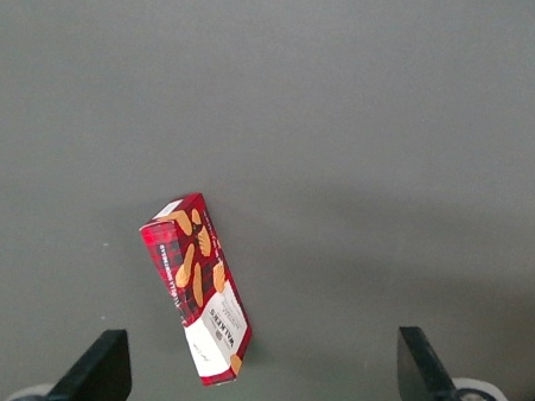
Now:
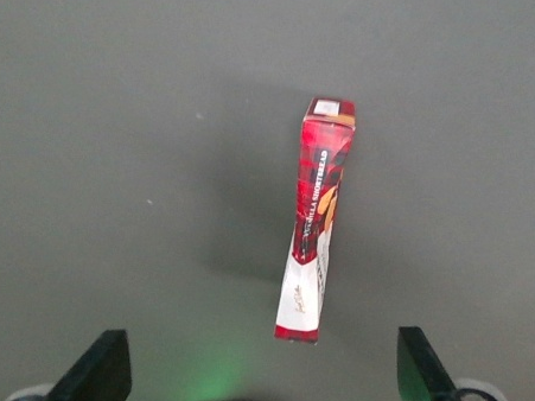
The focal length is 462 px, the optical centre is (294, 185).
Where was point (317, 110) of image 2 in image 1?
[157, 216]
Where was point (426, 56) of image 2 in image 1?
[230, 138]
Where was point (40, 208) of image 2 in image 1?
[34, 352]
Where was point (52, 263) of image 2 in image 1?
hidden
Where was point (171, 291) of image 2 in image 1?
[149, 378]
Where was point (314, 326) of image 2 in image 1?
[226, 367]
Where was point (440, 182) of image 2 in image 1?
[291, 219]
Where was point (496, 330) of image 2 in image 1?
[401, 312]
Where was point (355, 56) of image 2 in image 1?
[184, 160]
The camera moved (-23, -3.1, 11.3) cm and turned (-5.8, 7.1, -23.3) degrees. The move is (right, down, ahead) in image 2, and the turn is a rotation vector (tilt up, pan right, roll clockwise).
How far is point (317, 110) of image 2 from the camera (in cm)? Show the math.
Same point in image 1: (157, 216)
Lens distortion: small
Without the rotation = (157, 216) rotated by (5.8, -7.1, 23.3) degrees = (101, 99)
Shift in x = 101 - 317 = -216 px
Pixels from centre = 101 - 294 = -193 px
Depth = (focal length · move right - pixels from centre · move ahead) / shift = (462 · (-23) - (-193) · 11.3) / (-216) = (-10626 - (-2180.9)) / (-216) = -8445.1 / (-216) = 39.1 cm
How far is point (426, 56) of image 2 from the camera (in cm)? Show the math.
Same point in image 1: (230, 138)
Lens distortion: small
Without the rotation = (230, 138) rotated by (5.8, -7.1, 23.3) degrees = (205, 55)
Shift in x = 205 - 426 = -221 px
Pixels from centre = 205 - 294 = -89 px
Depth = (focal length · move right - pixels from centre · move ahead) / shift = (462 · (-23) - (-89) · 11.3) / (-221) = (-10626 - (-1005.7)) / (-221) = -9620.3 / (-221) = 43.5 cm
